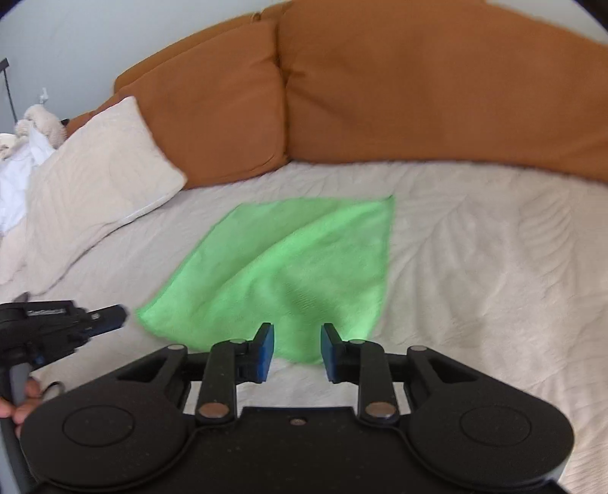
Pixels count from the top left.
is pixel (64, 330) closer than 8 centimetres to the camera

no

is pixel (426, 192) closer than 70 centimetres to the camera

yes

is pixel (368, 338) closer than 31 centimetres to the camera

yes

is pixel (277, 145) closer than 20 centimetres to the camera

no

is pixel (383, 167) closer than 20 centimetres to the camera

no

